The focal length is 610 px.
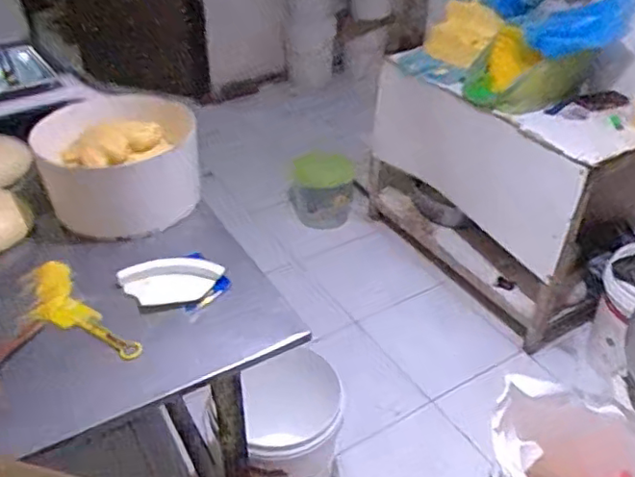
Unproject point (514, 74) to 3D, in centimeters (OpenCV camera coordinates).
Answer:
(62.3, -51.9, 192.3)

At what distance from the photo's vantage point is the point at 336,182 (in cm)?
295.0

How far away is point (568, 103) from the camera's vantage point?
186.7cm

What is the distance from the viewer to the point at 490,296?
246.6cm

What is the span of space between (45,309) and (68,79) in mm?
1138

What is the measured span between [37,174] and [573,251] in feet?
5.228

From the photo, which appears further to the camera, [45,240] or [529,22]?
[529,22]

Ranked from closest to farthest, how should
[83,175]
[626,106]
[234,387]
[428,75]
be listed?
[234,387]
[83,175]
[626,106]
[428,75]

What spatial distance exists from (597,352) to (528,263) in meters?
0.474

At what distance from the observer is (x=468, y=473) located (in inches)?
71.11

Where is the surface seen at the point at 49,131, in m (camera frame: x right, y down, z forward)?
(-0.571, -0.229, 1.294)

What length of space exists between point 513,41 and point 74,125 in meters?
1.335

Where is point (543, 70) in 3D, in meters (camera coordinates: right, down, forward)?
(0.688, -0.512, 1.850)

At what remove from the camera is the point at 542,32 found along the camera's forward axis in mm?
1855

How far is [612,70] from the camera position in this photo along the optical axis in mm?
1780

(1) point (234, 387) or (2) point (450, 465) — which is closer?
(1) point (234, 387)

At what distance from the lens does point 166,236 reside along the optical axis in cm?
119.6

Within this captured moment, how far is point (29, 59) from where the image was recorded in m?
2.038

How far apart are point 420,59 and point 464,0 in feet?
0.830

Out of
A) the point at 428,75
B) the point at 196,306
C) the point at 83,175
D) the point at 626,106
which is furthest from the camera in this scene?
the point at 428,75

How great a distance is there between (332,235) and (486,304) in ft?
2.560

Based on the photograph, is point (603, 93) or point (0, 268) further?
point (603, 93)

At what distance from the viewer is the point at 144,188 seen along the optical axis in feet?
4.190
